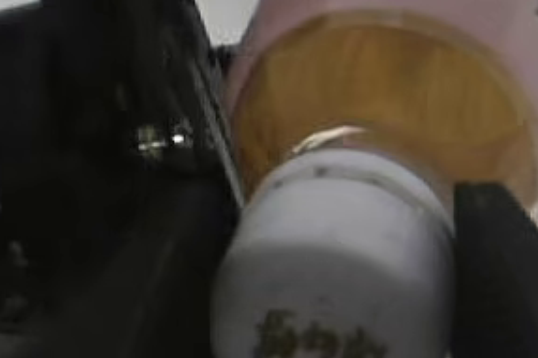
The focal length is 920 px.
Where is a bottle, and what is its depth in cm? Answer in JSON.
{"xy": [407, 68], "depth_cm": 12.3}
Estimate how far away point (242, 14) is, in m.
0.34
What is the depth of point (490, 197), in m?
0.11
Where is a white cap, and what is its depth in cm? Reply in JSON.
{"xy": [336, 276], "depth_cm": 9.7}
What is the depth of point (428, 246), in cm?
10.1
